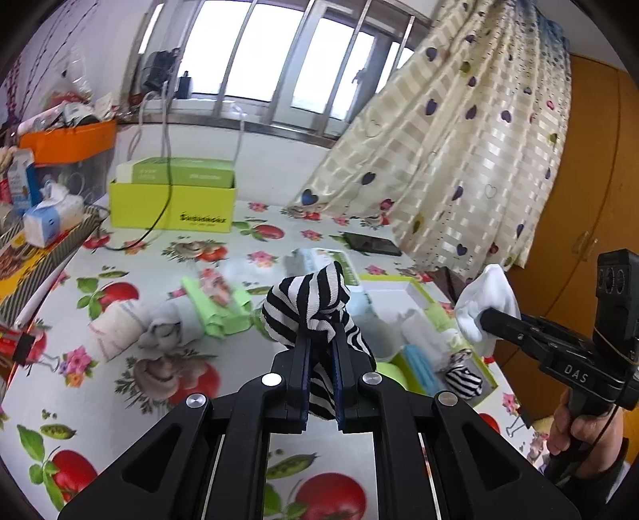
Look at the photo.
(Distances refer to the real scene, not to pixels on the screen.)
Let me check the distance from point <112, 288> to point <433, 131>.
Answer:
Just about 0.800 m.
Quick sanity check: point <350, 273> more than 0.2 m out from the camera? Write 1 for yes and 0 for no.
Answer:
1
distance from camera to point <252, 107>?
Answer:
About 0.593 m from the camera.
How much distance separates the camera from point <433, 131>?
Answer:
Somewhere near 0.556 m.
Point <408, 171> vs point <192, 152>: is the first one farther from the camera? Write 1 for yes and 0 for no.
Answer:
1
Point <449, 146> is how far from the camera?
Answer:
I'd say 0.620 m.
